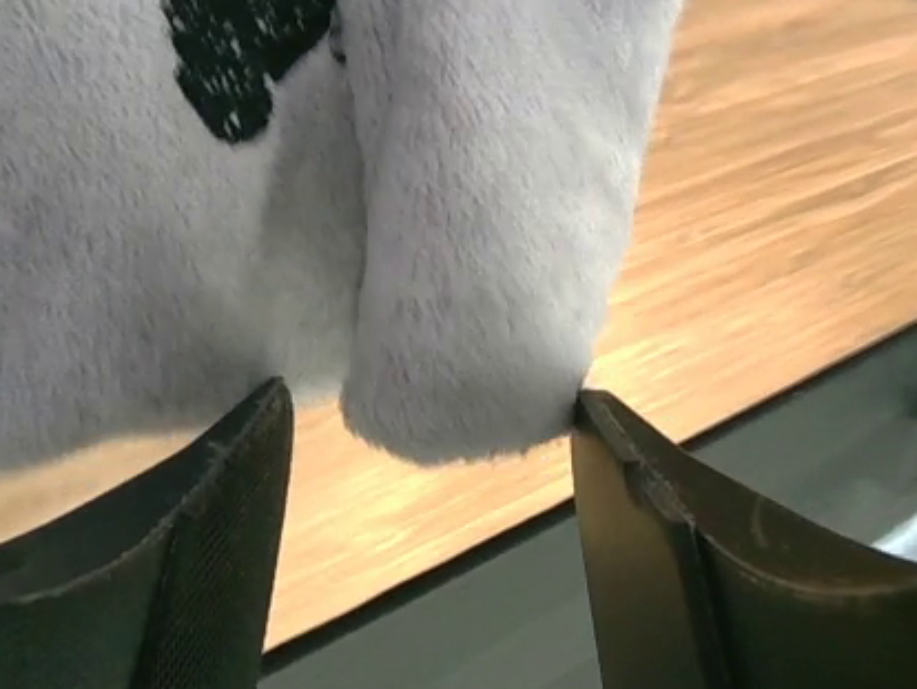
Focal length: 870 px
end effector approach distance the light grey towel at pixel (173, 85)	25 millimeters.
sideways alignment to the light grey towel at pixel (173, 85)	Left 38 millimeters.
